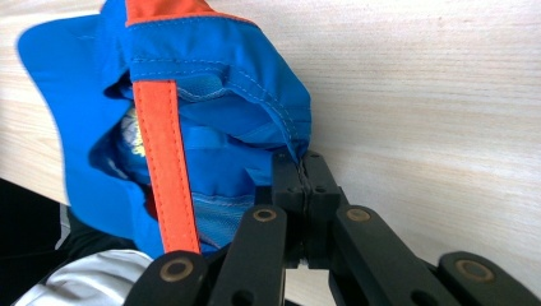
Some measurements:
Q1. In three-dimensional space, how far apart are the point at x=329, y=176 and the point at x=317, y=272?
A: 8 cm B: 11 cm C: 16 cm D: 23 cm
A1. B

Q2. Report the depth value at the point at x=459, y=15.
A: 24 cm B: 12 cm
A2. B

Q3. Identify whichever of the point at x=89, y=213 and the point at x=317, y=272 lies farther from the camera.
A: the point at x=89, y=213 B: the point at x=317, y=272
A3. A

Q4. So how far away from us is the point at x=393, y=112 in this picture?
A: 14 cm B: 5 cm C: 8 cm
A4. A

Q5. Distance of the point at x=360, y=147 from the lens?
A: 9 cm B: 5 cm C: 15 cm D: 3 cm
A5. C

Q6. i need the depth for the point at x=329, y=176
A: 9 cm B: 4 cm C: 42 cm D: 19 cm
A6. A

